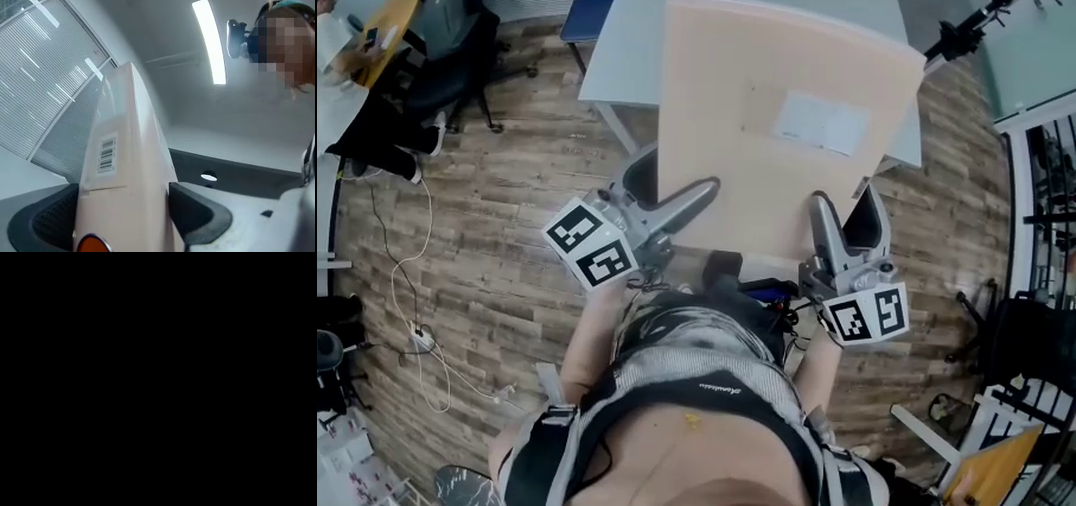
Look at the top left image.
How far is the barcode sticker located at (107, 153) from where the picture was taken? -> The distance between the lens and the barcode sticker located at (107, 153) is 3.8 inches.
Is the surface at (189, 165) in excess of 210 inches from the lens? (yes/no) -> no
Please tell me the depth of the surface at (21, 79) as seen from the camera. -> The distance from the camera to the surface at (21, 79) comes out to 20.6 inches.
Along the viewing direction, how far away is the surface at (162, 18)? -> Looking through the camera, the surface at (162, 18) is about 65.9 inches away.
